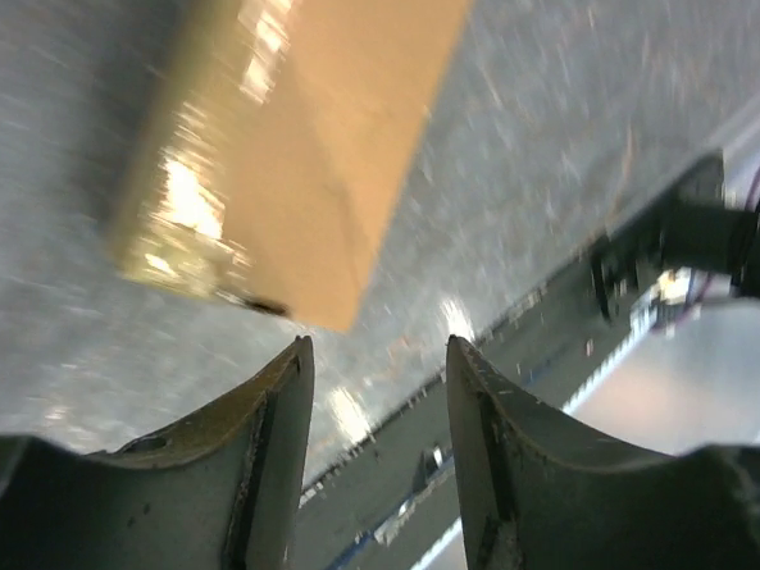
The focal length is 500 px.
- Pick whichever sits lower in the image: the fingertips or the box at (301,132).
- The fingertips
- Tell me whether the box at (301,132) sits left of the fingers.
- Yes
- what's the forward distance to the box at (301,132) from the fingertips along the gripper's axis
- About 8.0 centimetres
